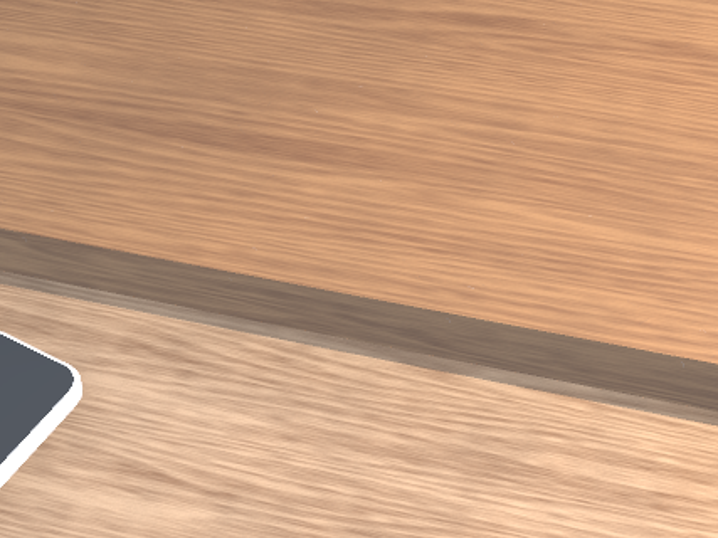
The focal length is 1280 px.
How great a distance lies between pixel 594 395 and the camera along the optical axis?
1.487 feet

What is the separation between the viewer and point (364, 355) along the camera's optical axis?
47.1 cm

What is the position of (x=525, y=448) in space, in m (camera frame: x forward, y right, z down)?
(0.442, 0.057, 0.062)

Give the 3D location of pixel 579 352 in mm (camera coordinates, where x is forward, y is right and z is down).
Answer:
(300, 51, 19)

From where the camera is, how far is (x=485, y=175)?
33.5 centimetres

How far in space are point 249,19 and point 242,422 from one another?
0.477 ft

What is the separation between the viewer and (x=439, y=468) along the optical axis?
437 millimetres

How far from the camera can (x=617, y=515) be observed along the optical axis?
1.388 feet

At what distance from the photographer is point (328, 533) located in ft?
1.38

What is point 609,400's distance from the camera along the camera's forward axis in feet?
1.49

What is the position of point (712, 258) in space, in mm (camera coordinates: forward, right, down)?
(313, 86, -3)

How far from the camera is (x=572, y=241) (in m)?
0.32

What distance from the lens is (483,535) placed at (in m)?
0.42
